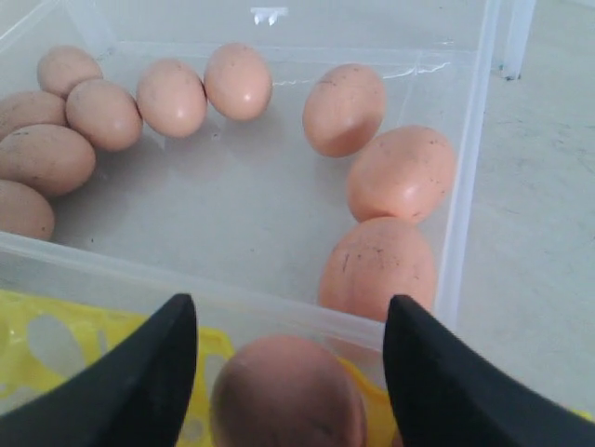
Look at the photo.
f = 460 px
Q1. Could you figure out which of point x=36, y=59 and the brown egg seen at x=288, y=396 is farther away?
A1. point x=36, y=59

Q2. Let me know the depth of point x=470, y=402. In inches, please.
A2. 3 inches

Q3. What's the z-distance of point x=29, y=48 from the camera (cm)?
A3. 35 centimetres

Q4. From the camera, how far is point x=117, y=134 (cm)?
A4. 28 centimetres

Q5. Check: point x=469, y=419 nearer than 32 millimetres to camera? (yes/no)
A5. no

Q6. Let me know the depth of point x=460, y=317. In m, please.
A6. 0.20 metres

